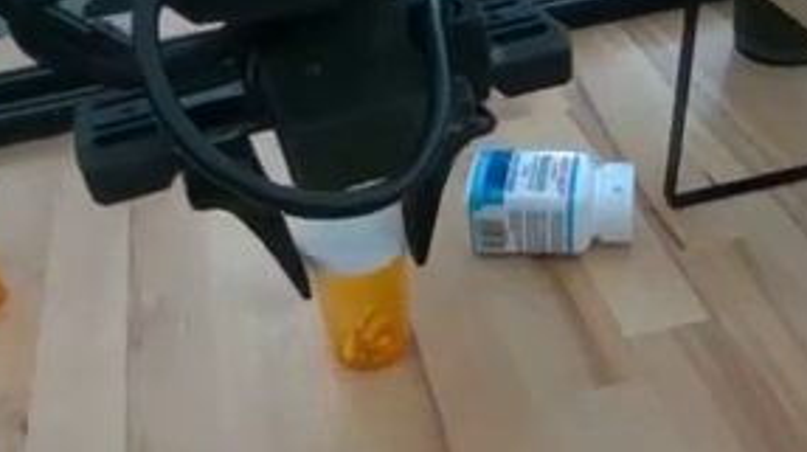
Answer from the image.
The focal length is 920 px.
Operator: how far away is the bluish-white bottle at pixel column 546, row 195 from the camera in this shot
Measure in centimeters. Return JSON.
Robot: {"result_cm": 44.4}
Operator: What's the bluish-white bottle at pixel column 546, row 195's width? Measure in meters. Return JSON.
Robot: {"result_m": 0.053}
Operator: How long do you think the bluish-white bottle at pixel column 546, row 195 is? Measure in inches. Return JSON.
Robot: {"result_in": 3.2}
